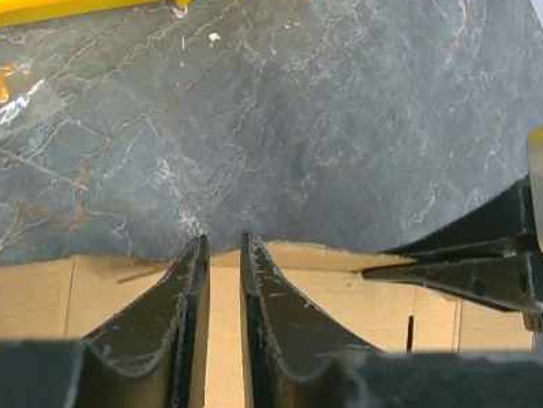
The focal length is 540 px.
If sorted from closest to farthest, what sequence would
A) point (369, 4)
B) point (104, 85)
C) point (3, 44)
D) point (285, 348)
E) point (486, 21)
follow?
point (285, 348), point (3, 44), point (104, 85), point (369, 4), point (486, 21)

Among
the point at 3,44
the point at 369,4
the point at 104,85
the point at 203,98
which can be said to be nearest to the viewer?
the point at 3,44

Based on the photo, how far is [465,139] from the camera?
476 mm

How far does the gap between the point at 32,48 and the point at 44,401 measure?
0.767 ft

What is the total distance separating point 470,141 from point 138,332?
1.469 feet

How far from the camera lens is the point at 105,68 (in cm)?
25.3

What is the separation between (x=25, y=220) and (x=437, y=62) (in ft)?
1.233

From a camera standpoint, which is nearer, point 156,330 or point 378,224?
point 156,330

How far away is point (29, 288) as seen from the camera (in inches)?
8.31

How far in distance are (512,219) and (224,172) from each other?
5.60 inches

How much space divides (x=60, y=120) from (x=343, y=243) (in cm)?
18.9

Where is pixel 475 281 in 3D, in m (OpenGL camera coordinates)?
(0.089, -0.034, -0.244)

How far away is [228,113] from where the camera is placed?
300 mm

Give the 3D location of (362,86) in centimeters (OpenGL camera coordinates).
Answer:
(6.5, 8.5, -38.9)

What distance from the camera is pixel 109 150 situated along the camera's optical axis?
0.811ft

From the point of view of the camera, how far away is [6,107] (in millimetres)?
206

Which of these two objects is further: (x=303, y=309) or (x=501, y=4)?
(x=501, y=4)

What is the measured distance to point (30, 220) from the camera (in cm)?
21.7

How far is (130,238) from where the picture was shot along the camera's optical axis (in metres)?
0.247

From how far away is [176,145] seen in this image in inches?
10.75

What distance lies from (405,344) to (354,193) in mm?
102

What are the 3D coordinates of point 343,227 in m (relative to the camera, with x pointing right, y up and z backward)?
(0.045, -0.014, -0.347)

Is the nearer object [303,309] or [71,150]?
[303,309]
